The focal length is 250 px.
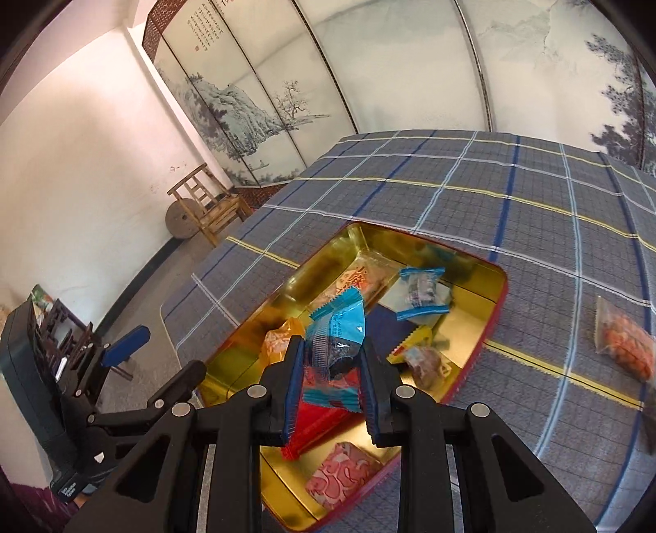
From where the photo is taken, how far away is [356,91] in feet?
2.256

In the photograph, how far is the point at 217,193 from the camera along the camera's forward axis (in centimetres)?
207.2

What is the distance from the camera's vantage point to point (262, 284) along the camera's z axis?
0.341 metres

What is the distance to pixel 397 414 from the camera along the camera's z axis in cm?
6.8

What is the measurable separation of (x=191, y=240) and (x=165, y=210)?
0.496 metres

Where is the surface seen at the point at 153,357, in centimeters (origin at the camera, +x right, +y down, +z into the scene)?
(-128.2, 58.0, 145.2)

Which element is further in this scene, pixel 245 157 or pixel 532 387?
pixel 245 157

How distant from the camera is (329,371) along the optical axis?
104 mm

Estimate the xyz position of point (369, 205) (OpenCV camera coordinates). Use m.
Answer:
(0.062, -0.111, 0.371)

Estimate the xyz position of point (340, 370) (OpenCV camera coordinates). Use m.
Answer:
(0.005, 0.040, 0.105)

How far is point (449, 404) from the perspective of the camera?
0.156 m

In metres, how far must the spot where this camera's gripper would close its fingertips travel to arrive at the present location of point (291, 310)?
0.137

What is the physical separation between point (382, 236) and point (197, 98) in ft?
5.646

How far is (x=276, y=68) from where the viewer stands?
800mm

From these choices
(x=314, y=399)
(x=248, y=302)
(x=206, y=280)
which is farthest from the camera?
(x=206, y=280)

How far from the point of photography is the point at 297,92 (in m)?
0.862

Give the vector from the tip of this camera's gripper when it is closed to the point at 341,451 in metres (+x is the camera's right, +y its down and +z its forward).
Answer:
(0.007, 0.081, 0.013)

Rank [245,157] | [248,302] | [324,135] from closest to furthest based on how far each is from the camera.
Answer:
[248,302] → [324,135] → [245,157]

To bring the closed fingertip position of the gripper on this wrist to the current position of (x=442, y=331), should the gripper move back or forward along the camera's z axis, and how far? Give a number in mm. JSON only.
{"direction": "forward", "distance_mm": 70}

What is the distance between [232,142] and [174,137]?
155.8 centimetres

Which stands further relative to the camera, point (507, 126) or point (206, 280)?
point (507, 126)

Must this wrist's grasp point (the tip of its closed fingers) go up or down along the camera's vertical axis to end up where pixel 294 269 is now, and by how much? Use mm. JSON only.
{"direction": "up", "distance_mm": 49}

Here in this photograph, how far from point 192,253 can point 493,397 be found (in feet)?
8.812

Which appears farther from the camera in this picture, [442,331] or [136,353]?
[136,353]

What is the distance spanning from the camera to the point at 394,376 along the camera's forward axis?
85mm

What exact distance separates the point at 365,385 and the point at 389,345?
0.384 feet

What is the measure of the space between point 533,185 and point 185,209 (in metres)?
2.060
